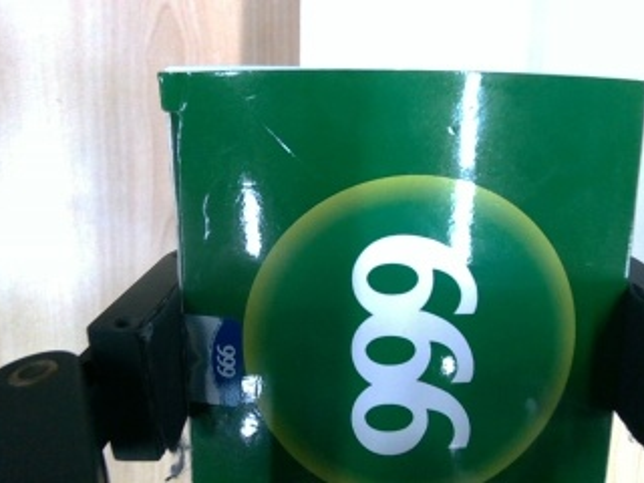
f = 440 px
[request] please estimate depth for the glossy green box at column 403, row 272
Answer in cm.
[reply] 7.2 cm
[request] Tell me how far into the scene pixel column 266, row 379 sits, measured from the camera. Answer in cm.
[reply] 7.7 cm
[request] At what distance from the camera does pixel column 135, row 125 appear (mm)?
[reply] 278 mm
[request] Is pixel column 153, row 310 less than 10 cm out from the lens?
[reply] Yes
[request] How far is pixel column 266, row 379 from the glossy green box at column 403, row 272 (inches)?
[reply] 1.2 in
